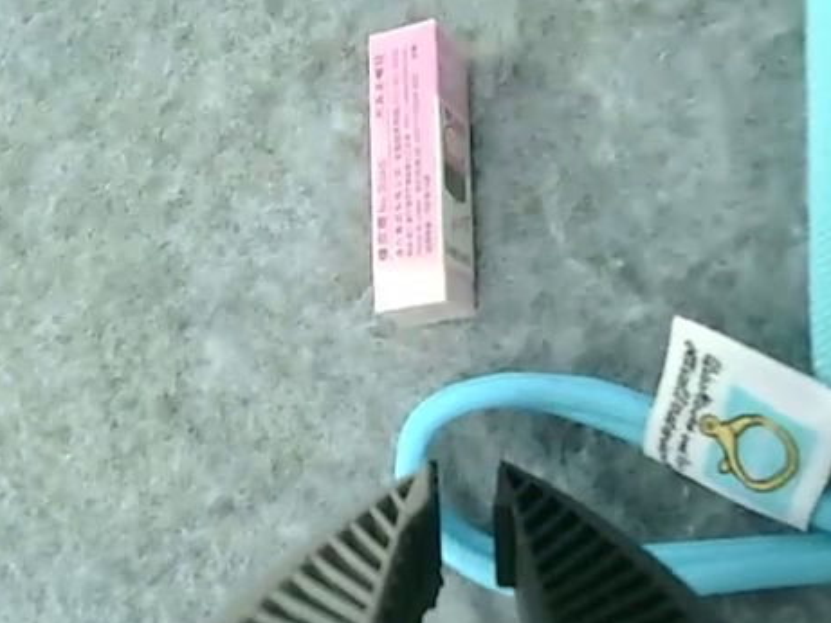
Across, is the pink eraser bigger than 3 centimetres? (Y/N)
N
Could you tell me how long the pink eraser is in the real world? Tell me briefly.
It comes to about 5.7 centimetres.
